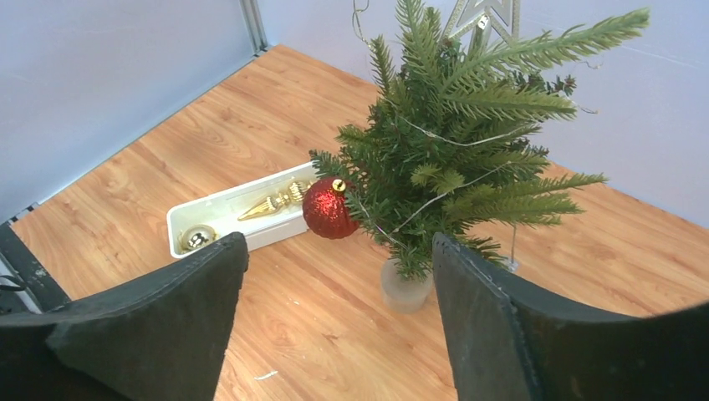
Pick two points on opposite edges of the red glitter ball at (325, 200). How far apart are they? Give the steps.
Physical size: about 5.3 cm
Opposite edges: (320, 180), (335, 238)
Apparent size = sqrt((335 - 320)^2 + (238 - 180)^2) = 60 px
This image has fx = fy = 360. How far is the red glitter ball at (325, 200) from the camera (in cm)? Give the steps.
Distance from the camera = focal length * physical size / apparent size = 360 * 5.3 / 60 = 31.8 cm
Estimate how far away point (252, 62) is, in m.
0.915
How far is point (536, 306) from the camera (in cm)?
7.3
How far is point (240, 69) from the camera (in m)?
0.898
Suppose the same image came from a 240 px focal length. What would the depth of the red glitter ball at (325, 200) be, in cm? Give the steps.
Distance from the camera = focal length * physical size / apparent size = 240 * 5.3 / 60 = 21.2 cm
